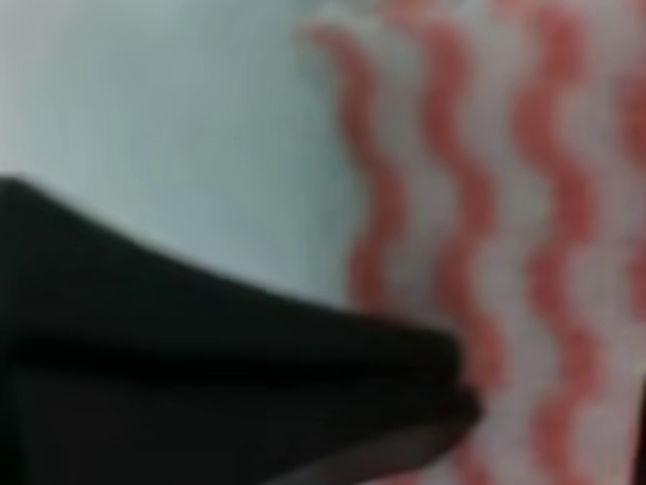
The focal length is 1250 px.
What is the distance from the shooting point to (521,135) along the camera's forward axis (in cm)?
15.3

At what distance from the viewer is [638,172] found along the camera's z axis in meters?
0.148

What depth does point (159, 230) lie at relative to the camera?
0.693ft

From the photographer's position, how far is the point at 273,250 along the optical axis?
20.4 cm

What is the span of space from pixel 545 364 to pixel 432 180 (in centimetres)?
2.6

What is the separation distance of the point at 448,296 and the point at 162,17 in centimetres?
7.8

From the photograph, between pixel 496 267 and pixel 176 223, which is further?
pixel 176 223

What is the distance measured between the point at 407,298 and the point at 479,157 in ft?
0.066

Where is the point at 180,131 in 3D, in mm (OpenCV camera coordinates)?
(-24, -19, 208)

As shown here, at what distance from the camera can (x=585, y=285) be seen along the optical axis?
152 millimetres

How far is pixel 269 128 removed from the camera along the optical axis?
0.661 ft

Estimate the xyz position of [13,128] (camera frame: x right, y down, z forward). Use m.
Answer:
(-0.055, -0.020, 0.220)

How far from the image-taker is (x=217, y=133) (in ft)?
0.673

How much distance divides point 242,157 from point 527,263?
0.212 ft

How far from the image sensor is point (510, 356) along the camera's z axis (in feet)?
0.510

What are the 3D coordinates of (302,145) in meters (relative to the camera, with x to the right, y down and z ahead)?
(-0.003, -0.015, 0.199)

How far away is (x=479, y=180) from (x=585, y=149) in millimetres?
13

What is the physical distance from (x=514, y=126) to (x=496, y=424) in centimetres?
3.6

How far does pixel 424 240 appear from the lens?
0.159 metres

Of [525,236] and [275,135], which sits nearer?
[525,236]
